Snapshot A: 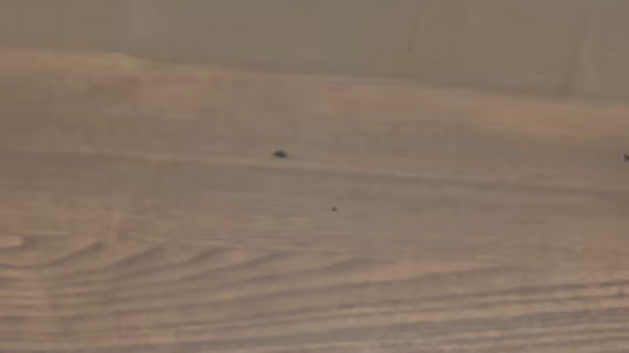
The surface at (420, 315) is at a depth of 37 cm.
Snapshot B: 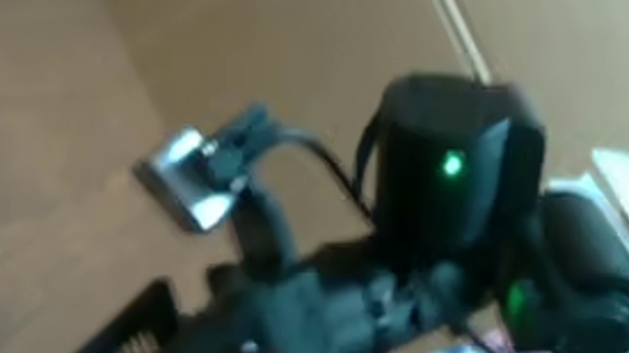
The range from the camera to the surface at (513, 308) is 34 cm.
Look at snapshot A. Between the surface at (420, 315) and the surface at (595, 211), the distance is 18 cm.
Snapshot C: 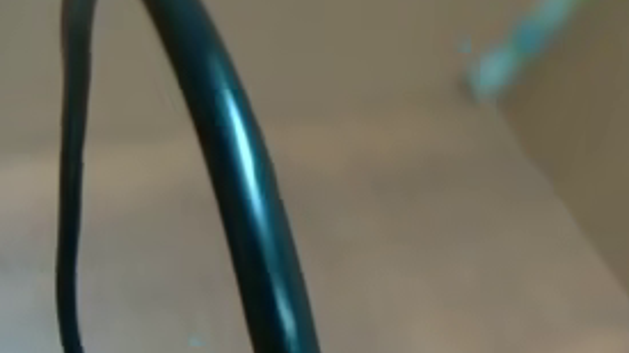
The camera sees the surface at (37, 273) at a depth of 65 cm.
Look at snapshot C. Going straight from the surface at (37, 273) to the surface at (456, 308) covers 45 cm.
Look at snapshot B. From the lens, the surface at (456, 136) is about 30 cm away.
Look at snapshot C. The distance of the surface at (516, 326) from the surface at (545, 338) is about 4 cm.
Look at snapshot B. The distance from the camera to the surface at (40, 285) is 66 cm.
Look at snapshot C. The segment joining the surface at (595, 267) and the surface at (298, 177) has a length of 44 cm.
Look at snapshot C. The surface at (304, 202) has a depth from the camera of 83 cm.
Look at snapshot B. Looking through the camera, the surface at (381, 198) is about 34 cm away.
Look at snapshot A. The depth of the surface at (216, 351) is 34 cm.
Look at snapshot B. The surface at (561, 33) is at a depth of 97 cm.
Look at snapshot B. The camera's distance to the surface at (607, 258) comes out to 34 cm.
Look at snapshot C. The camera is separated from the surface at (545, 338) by 87 cm.
